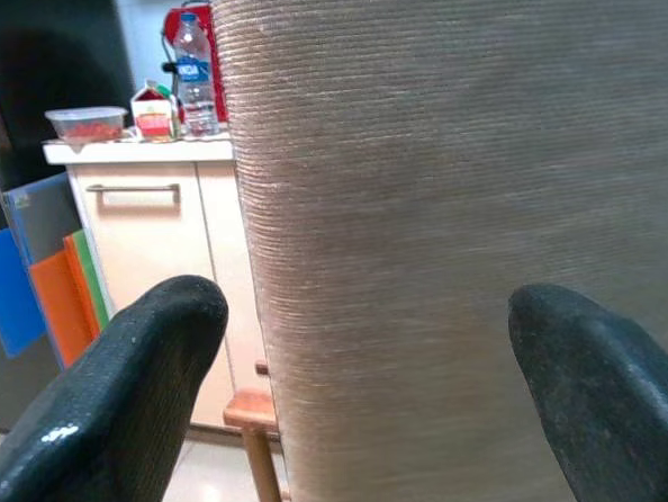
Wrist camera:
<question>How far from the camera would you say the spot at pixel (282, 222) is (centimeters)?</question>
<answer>17.0 cm, roughly.</answer>
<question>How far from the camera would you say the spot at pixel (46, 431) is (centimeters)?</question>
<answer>5.4 cm, roughly.</answer>
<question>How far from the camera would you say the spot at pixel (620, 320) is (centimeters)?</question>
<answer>7.3 cm, roughly.</answer>
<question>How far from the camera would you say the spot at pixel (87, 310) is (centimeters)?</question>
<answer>98.6 cm, roughly.</answer>
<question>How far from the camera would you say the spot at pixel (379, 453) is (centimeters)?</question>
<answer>21.2 cm, roughly.</answer>
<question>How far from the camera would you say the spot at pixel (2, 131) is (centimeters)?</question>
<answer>90.7 cm, roughly.</answer>
